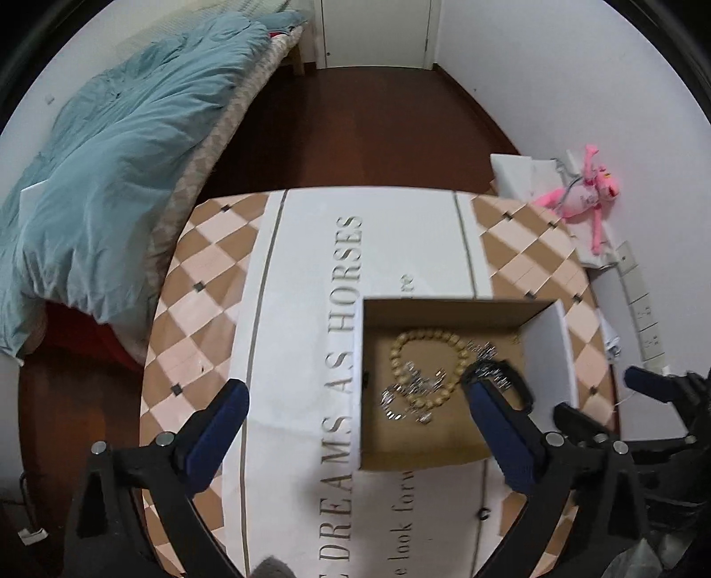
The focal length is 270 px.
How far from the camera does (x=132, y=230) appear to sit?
0.811 feet

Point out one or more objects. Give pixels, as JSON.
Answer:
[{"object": "teal quilt", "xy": [111, 169]}]

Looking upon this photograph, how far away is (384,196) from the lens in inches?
13.08

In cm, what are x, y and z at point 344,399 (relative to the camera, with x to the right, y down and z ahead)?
(-1.1, 8.8, 23.4)

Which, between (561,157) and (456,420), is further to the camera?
(561,157)

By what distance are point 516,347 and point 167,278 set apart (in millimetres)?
417

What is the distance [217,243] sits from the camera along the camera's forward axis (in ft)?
1.003

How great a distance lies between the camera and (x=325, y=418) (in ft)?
0.745

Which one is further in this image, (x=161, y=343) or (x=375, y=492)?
(x=161, y=343)

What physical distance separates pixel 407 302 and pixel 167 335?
0.860ft

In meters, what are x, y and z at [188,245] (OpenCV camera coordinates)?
(-0.221, -0.075, 0.306)

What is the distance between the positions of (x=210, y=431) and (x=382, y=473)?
18.5 centimetres

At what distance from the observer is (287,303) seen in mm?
273

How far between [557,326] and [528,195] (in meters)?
0.703

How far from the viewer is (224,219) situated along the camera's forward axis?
322 mm

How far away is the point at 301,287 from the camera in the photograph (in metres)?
0.280

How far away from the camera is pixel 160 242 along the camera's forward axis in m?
0.338
